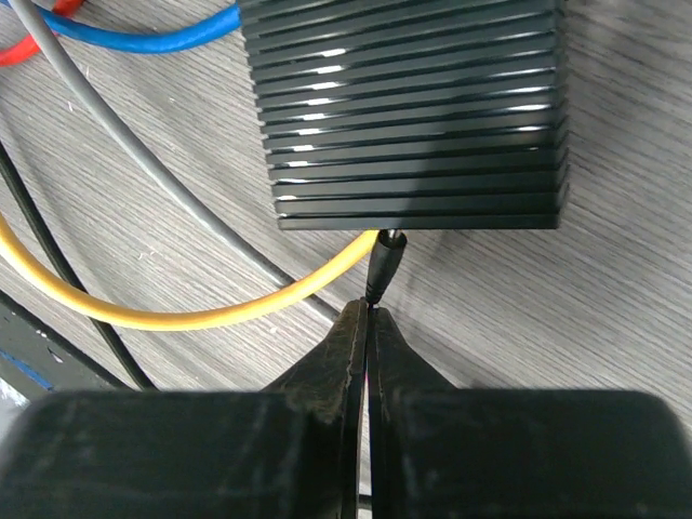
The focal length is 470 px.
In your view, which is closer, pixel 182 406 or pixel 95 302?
pixel 182 406

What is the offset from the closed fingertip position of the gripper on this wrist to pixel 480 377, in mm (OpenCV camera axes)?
(41, 25, 14)

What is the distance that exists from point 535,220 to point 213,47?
0.120 meters

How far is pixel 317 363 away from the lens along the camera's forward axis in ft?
0.311

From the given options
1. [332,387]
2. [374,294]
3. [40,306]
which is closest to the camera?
[332,387]

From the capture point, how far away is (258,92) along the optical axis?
0.105m

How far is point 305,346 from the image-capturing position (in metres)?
0.203

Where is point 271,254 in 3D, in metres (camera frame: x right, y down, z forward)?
(-0.029, -0.002, 0.186)

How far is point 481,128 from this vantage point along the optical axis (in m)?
0.088

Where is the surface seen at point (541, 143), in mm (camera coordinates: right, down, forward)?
(36, -22, 85)

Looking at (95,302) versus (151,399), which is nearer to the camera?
(151,399)

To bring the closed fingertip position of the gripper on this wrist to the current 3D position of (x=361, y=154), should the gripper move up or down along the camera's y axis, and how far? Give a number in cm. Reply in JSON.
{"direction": "up", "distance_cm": 4.0}

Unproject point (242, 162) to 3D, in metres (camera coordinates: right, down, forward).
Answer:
(-0.037, -0.035, 0.171)

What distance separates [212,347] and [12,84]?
0.148 meters

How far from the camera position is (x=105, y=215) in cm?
23.0

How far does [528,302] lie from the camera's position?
141 millimetres

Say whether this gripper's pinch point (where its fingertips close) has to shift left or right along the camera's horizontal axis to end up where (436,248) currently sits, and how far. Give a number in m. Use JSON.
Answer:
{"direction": "right", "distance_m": 0.022}

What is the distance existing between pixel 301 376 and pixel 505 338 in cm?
8.8

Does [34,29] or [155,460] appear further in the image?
[34,29]

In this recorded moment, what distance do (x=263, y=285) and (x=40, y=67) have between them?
130 mm

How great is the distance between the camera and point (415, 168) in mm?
97

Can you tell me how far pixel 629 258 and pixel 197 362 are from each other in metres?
0.210

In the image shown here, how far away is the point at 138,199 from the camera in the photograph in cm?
21.1

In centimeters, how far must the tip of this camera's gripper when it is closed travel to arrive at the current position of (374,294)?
1.3

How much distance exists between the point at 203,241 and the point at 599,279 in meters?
0.153

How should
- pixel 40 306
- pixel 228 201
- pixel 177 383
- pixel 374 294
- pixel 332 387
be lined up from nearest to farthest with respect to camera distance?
pixel 332 387 → pixel 374 294 → pixel 228 201 → pixel 177 383 → pixel 40 306

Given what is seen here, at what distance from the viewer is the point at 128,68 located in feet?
0.584
